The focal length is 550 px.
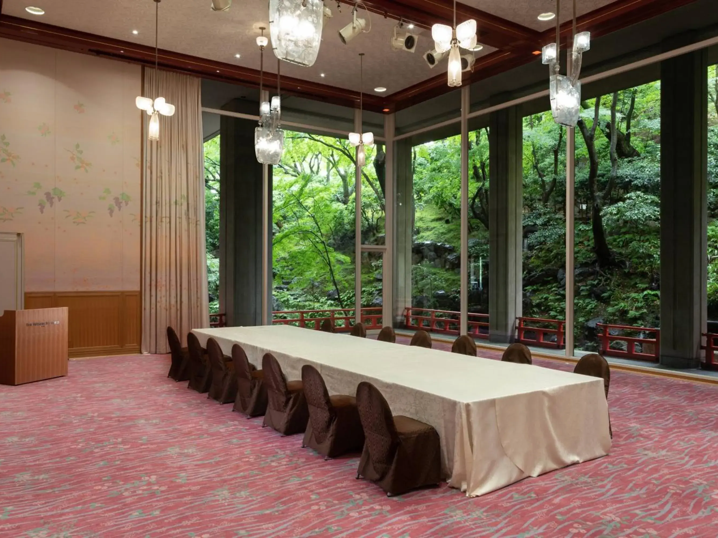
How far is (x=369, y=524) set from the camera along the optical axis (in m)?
3.13

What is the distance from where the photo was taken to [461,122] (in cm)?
1078

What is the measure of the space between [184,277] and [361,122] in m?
5.28

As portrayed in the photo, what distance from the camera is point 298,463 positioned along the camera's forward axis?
4138 mm

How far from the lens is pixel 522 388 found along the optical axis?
13.0ft

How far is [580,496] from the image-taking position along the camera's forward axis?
3536mm

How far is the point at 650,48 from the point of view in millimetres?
7962

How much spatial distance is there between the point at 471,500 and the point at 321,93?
9.48 metres

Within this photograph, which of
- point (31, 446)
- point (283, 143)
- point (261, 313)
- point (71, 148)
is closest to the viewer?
point (31, 446)

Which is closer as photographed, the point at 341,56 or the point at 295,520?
the point at 295,520

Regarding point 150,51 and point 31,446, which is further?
point 150,51

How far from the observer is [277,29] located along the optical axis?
3.46 m

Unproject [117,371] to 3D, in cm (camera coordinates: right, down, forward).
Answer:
(-352, 150, 787)

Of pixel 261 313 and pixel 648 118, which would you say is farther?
pixel 261 313

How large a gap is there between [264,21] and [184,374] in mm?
5308

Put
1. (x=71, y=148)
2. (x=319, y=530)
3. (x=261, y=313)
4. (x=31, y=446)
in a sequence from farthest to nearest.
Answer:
1. (x=261, y=313)
2. (x=71, y=148)
3. (x=31, y=446)
4. (x=319, y=530)

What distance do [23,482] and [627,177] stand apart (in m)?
8.25

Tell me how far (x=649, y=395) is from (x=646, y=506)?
359cm

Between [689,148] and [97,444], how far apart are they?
793 centimetres

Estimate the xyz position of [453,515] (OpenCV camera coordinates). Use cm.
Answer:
(56, 146, 325)

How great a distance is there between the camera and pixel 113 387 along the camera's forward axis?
6.83 meters

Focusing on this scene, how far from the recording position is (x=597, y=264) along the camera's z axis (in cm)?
855

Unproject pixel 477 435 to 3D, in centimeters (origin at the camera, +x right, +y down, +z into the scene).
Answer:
(76, 107, 353)
